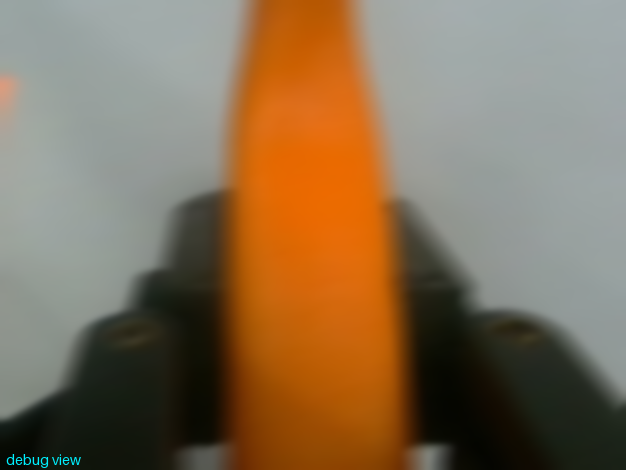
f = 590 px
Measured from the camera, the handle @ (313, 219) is 0.082 meters away.
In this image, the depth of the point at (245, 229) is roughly 0.082 meters.
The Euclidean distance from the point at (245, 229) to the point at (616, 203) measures 0.137 meters.
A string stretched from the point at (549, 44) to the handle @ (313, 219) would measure 0.152 meters.
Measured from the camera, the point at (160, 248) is 0.169 meters away.
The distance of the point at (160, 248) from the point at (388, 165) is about 0.073 meters.
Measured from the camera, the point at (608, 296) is 0.170 meters away.
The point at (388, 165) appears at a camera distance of 0.181 meters.
